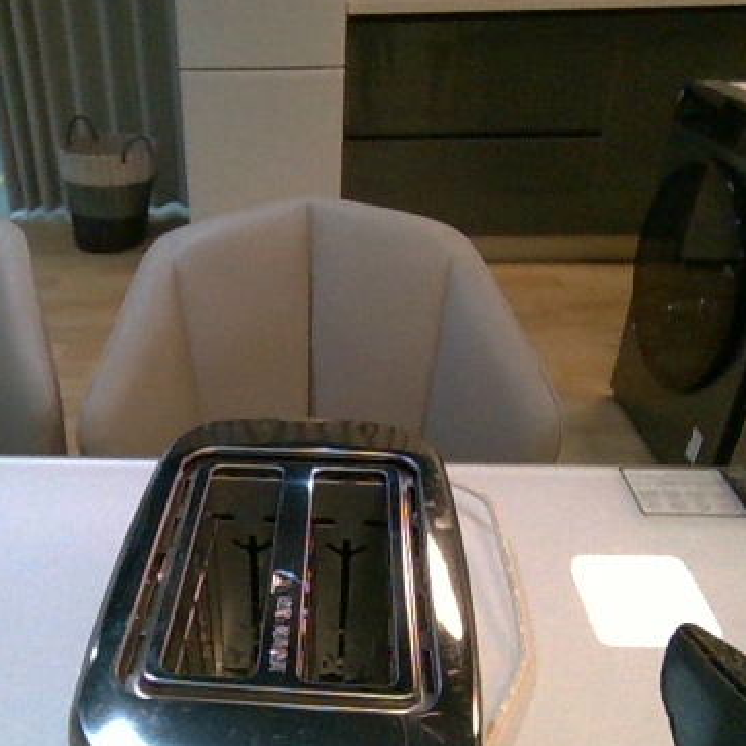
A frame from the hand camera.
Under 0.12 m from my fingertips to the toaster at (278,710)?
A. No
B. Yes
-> A. No
